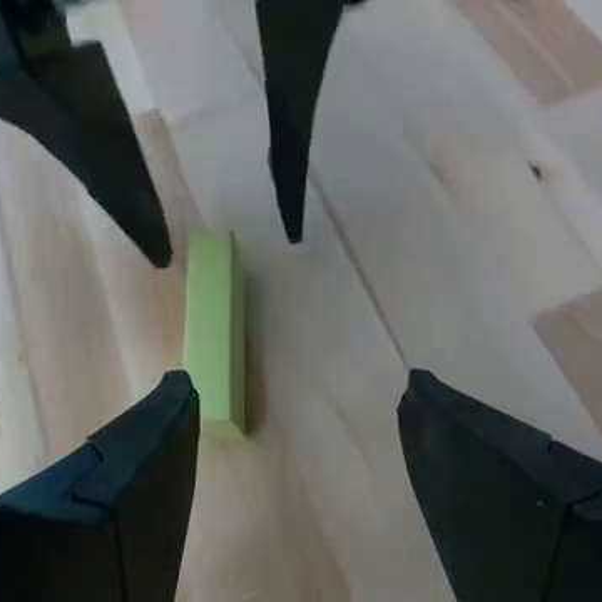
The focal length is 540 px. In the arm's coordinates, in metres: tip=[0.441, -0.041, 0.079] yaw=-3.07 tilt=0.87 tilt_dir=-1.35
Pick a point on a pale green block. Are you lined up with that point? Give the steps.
Pale green block: pixel (214, 336)
Going straight down, the gripper lands at: (320, 471)
Offset right in the image ≈ -0.027 m
Offset up in the image ≈ 0.035 m
Image right, in the arm's axes = (cos(yaw), sin(yaw)) = (cos(-3.07), sin(-3.07)) = (-0.997, -0.072)
Image up, in the arm's axes = (-sin(yaw), cos(yaw)) = (0.072, -0.997)
Move = offset right · image right + offset up · image up = -0.027 · (-0.997, -0.072) + 0.035 · (0.072, -0.997) = (0.029, -0.033) m
Target = tip + move = (0.441, -0.041) + (0.029, -0.033) = (0.470, -0.074) m
Distance to move = √(0.029² + (-0.033)²) = 0.044 m
Lined up (within 0.02 m)? 0.044 ≥ 0.02, so no
